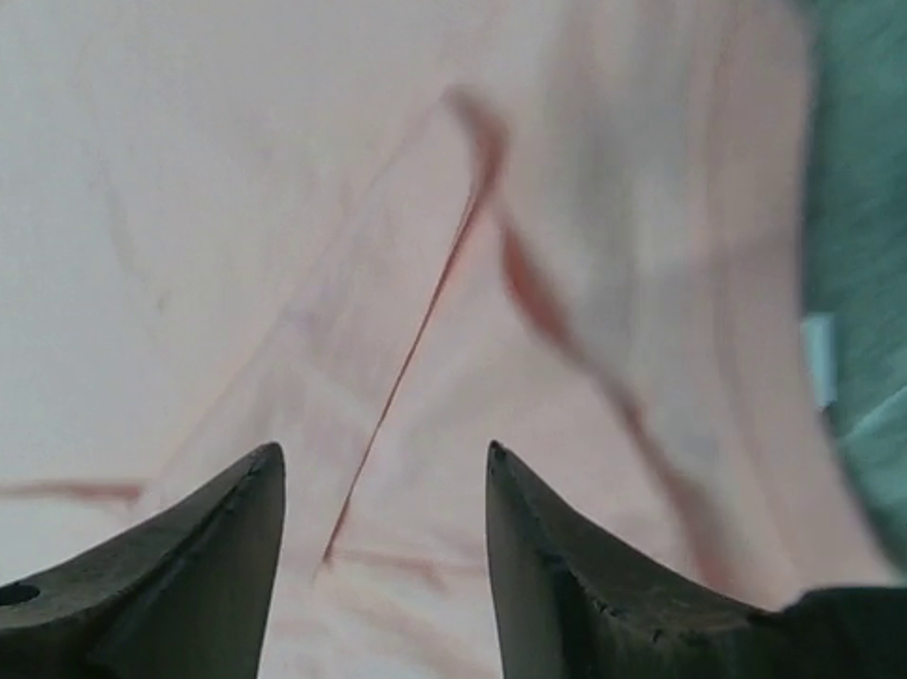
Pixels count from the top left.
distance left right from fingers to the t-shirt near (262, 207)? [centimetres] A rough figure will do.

Roughly 5 cm left.

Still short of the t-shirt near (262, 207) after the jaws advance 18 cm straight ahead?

No.

